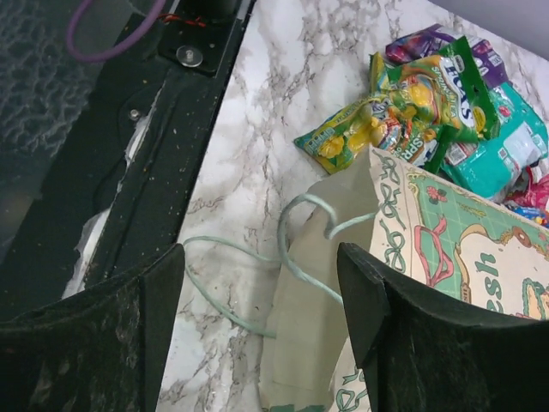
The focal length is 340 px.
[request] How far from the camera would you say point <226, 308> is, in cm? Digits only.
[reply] 31.5
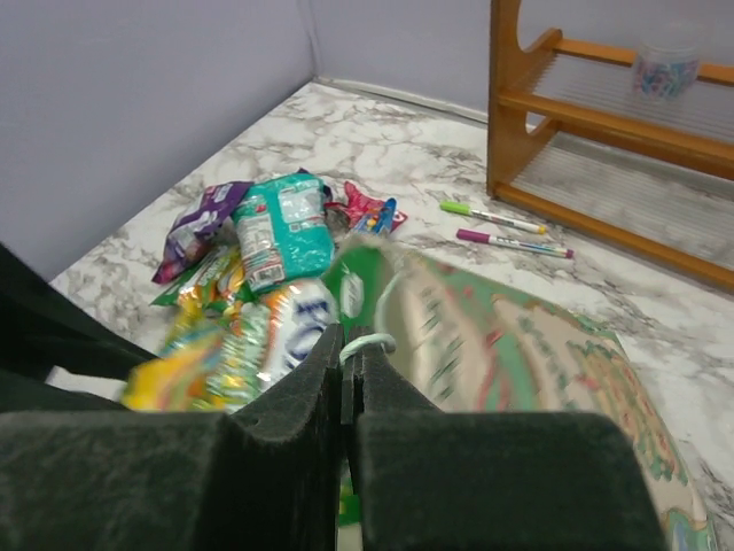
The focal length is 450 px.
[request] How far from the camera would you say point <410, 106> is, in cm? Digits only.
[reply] 80.0
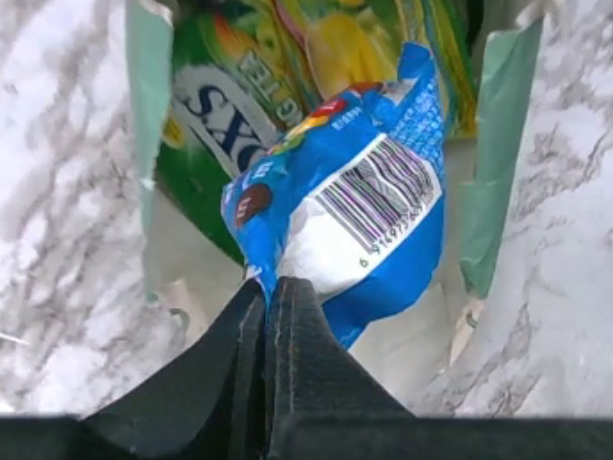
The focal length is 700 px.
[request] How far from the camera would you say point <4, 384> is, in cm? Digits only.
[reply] 37.5
